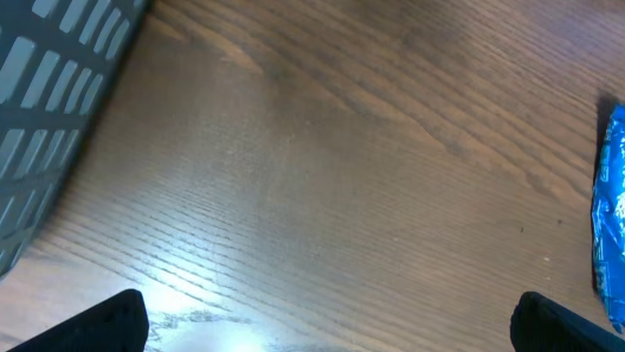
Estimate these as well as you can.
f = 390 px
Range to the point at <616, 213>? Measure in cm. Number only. 32.9
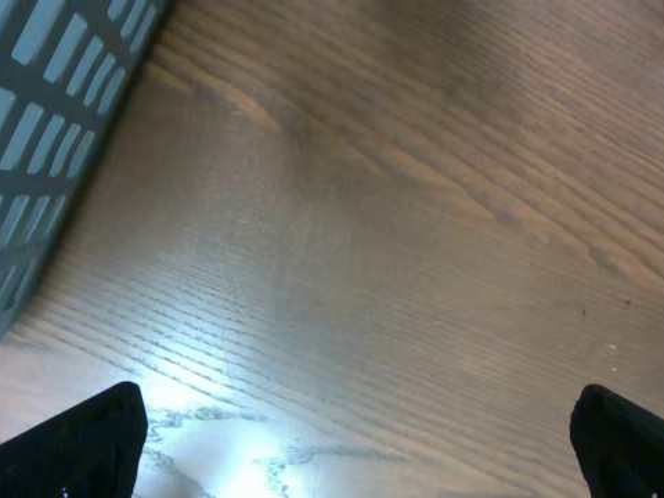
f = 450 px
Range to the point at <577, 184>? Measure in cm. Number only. 32.5
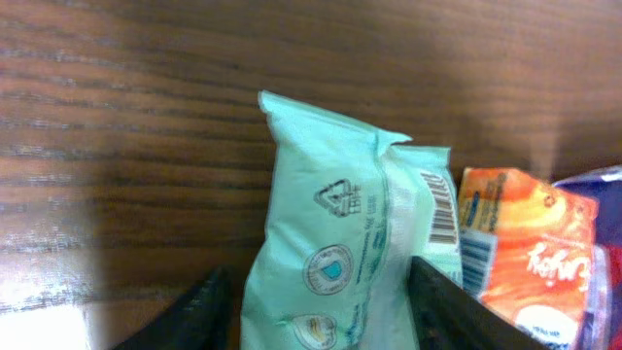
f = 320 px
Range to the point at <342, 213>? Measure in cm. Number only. 7.9
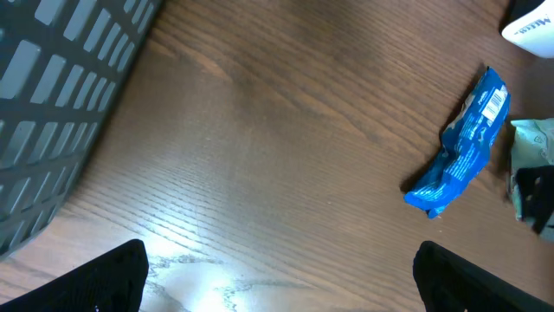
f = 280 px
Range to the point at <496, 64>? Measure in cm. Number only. 34.5
